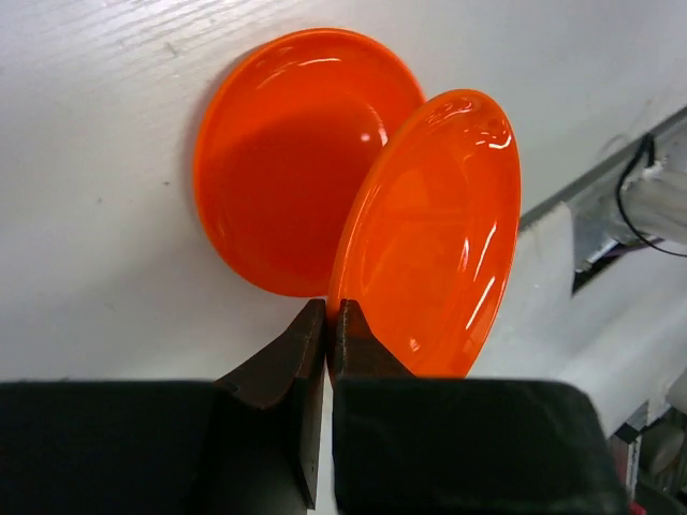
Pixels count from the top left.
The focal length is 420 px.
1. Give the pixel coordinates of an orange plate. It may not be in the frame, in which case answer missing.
(435, 236)
